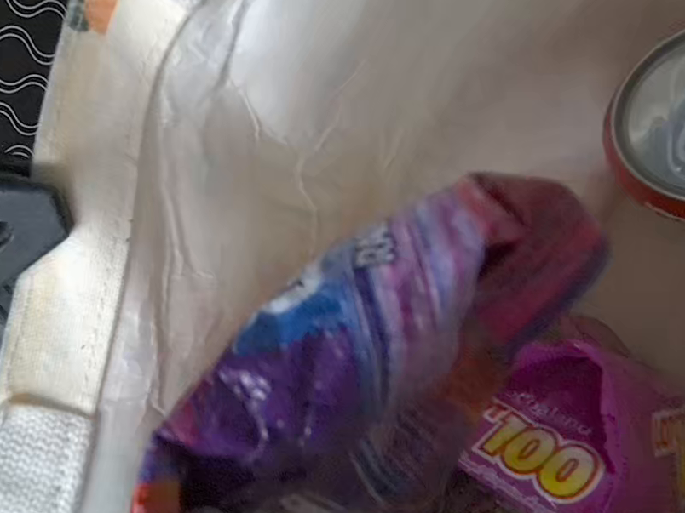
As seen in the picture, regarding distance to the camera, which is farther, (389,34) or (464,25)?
(464,25)

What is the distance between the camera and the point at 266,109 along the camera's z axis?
17.1 cm

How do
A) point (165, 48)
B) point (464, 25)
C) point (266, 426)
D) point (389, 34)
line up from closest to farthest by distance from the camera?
point (266, 426)
point (165, 48)
point (389, 34)
point (464, 25)

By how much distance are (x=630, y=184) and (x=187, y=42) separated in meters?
0.16

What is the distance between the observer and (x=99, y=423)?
0.15 metres

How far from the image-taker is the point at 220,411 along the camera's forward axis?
0.315ft

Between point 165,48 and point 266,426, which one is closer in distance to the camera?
point 266,426

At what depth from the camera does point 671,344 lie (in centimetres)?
32.9

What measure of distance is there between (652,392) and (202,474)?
20.7 centimetres

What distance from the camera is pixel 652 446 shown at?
247mm

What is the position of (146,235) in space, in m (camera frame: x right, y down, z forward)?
(-0.054, -0.005, 0.151)

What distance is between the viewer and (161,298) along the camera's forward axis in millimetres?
157

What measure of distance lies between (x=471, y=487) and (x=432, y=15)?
160 millimetres

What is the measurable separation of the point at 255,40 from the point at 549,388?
0.16 m

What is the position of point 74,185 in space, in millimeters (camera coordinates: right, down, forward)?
(-70, -18, 140)

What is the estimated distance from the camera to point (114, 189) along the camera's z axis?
5.65 inches

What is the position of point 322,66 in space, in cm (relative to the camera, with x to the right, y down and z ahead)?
(-0.7, -5.3, 17.6)

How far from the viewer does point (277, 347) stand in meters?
0.10

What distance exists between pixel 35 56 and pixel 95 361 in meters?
0.57

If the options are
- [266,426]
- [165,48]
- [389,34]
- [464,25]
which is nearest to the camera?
[266,426]

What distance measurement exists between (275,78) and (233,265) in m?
0.05

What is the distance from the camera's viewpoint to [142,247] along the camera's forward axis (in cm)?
15.0
